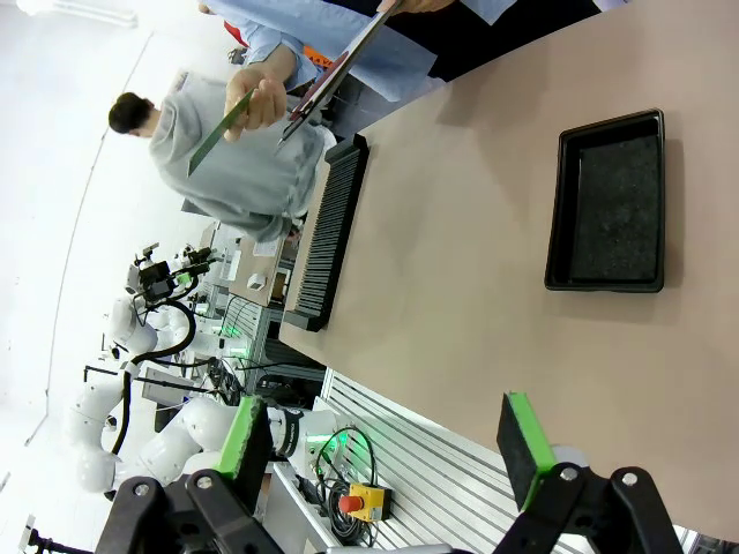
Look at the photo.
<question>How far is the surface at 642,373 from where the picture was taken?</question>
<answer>32.4 centimeters.</answer>
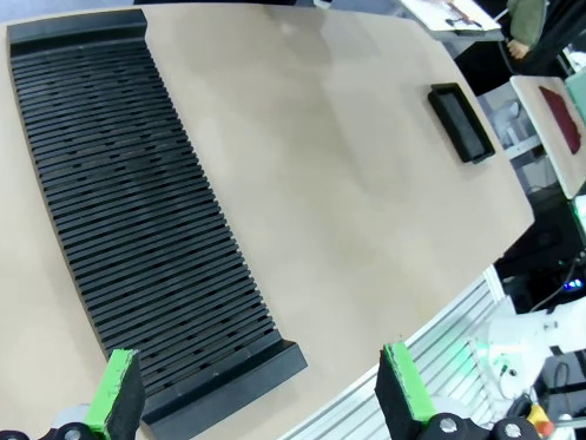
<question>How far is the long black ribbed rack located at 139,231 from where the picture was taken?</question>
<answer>40.1 centimeters.</answer>
